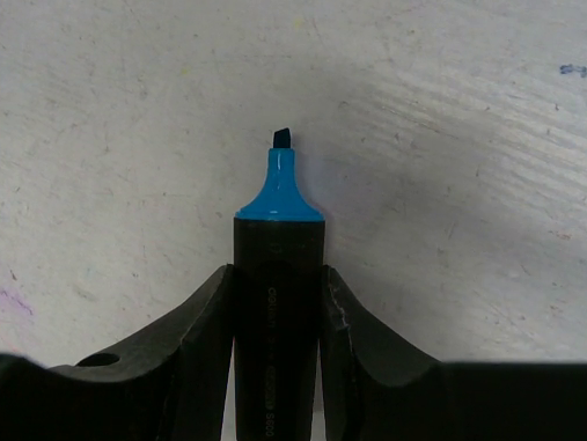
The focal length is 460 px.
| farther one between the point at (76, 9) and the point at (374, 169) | the point at (76, 9) |
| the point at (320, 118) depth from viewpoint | 14.5 centimetres |
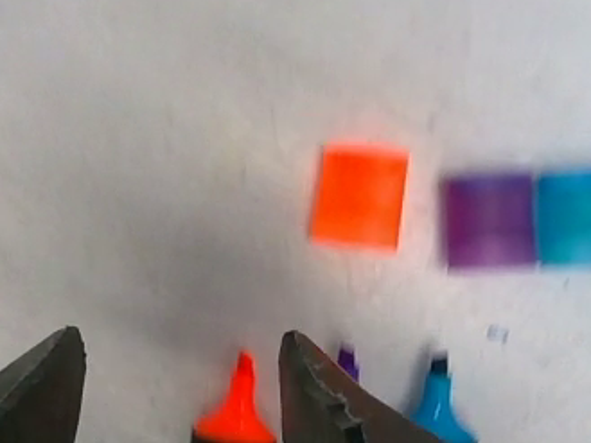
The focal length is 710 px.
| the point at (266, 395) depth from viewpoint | 23.0 centimetres |
